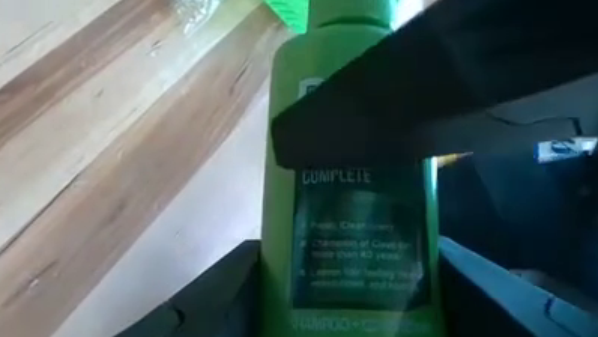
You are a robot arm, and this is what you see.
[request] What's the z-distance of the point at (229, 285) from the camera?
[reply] Around 7.9 centimetres
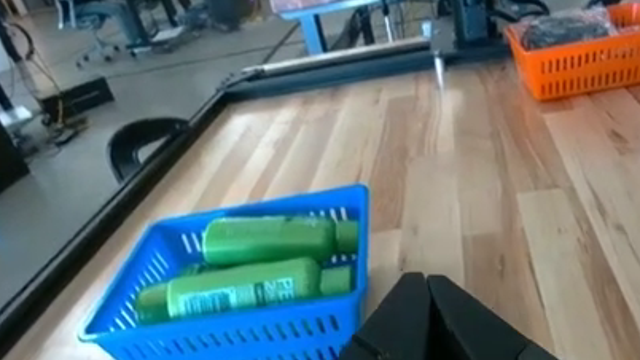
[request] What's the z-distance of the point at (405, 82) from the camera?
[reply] Around 69.6 centimetres
